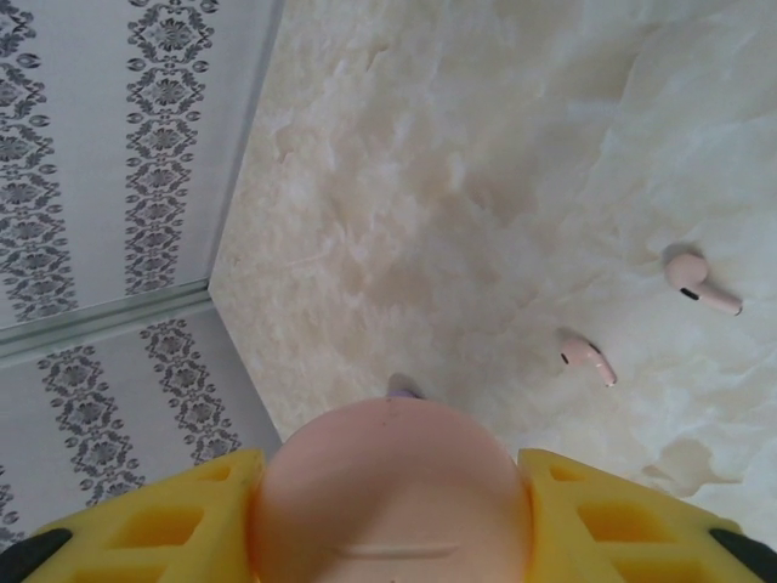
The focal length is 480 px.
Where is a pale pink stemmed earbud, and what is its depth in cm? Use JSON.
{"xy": [686, 270], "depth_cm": 20.6}
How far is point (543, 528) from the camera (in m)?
0.07
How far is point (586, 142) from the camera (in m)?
0.23
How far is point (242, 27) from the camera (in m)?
0.43
